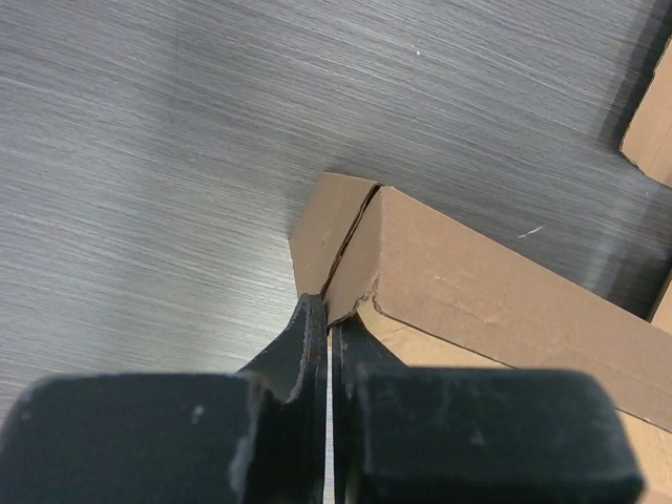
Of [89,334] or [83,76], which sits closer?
[83,76]

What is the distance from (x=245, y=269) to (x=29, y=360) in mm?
181

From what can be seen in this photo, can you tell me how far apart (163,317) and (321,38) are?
24.4 cm

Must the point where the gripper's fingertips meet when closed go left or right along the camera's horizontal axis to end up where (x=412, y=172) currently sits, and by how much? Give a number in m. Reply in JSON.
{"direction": "right", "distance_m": 0.063}

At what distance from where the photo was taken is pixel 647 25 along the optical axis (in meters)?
0.329

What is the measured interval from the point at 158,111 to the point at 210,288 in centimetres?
13.6

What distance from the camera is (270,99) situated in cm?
30.2

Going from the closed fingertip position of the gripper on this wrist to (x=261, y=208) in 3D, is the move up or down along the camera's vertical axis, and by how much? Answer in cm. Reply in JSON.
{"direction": "up", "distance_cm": 5.4}

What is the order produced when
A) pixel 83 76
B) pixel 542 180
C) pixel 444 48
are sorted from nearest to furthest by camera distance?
pixel 83 76 < pixel 444 48 < pixel 542 180

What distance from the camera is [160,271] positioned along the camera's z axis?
0.317 metres

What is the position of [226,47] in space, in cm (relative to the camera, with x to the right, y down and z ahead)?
(-7.9, -14.6, 29.0)

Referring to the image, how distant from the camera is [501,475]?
29 mm

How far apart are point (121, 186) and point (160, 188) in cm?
2.7

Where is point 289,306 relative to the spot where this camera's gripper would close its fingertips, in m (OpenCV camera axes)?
(-0.036, 0.024, 0.189)

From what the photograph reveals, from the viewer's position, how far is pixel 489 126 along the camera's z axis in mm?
329

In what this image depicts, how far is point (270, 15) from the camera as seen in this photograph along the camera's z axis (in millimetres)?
289

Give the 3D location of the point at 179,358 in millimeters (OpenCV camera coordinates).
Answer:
(-129, 85, 335)

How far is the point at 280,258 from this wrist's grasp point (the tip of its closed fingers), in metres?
0.184

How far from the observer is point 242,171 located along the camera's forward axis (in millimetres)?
310

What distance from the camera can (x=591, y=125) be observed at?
341mm

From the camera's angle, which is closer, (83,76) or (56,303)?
(83,76)

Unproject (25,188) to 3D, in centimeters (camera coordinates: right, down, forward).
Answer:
(-22.3, -4.7, 29.1)

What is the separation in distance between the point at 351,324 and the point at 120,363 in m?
0.289

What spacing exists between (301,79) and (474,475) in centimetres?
31.0

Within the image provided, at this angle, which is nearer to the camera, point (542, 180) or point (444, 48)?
point (444, 48)

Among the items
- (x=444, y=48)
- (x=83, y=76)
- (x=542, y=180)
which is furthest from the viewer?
(x=542, y=180)

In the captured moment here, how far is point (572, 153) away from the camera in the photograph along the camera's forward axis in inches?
13.53
